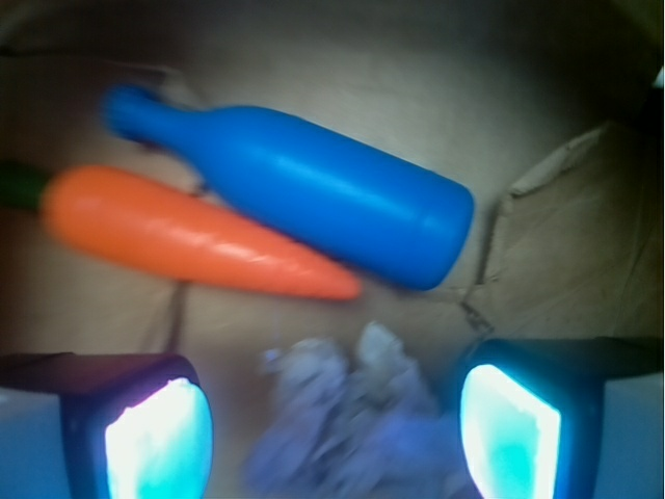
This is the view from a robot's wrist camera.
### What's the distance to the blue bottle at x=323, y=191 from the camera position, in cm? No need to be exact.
Approximately 9 centimeters

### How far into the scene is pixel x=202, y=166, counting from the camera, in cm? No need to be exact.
Approximately 10 centimeters

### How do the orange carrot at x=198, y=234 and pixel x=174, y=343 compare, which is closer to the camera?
The orange carrot at x=198, y=234

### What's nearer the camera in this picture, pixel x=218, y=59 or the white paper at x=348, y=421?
The white paper at x=348, y=421

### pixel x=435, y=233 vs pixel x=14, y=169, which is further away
Pixel x=14, y=169

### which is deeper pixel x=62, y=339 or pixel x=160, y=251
Pixel x=62, y=339

